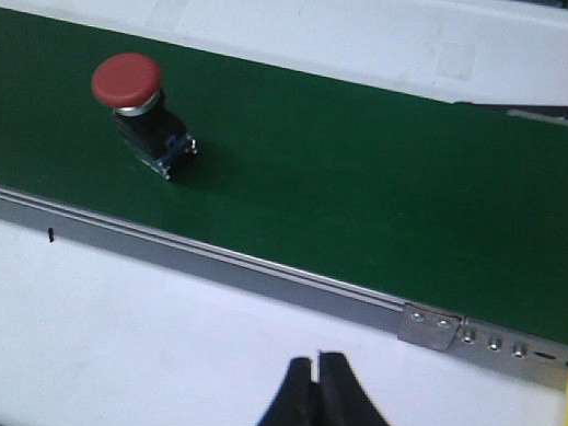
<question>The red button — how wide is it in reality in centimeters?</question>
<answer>3.7</answer>
